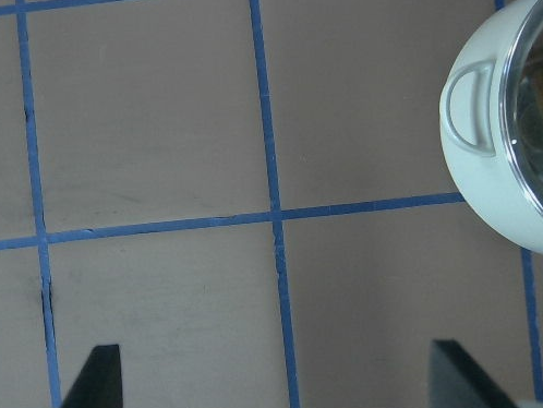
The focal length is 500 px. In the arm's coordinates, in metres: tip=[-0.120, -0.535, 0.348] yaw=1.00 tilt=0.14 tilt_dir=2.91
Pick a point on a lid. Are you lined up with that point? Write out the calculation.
Lid: at (540, 72)
Where the gripper would land: (261, 240)
Offset right in the picture ≈ 0.243 m
Offset up in the picture ≈ 0.149 m
Picture right, in the arm's axes = (cos(yaw), sin(yaw)) = (cos(1.00), sin(1.00)) = (0.540, 0.841)
Picture up, in the arm's axes = (-sin(yaw), cos(yaw)) = (-0.841, 0.540)
Move = offset right * picture right + offset up * picture up = 0.243 * (0.540, 0.841) + 0.149 * (-0.841, 0.540) = (0.006, 0.285) m
Goal = tip + move = (-0.120, -0.535) + (0.006, 0.285) = (-0.114, -0.250) m
Length of the move = sqrt(0.006^2 + 0.285^2) = 0.285 m
Lined up (within 0.02 m)? 0.285 >= 0.02, so no
